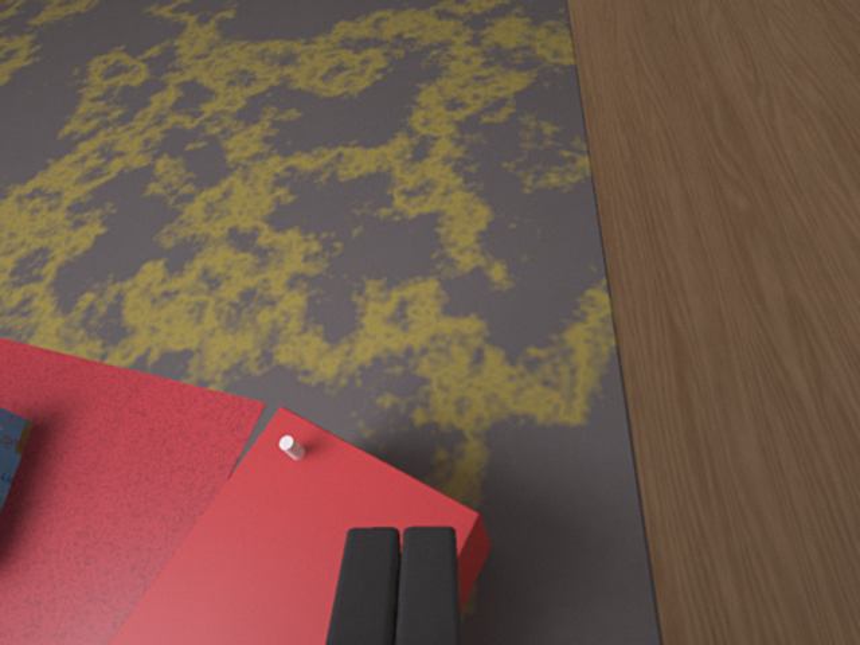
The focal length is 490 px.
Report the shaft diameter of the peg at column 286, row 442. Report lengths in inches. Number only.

0.2

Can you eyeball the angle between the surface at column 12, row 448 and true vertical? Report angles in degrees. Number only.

0

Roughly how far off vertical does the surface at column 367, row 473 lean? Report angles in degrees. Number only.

90

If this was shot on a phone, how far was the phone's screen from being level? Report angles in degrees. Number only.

35

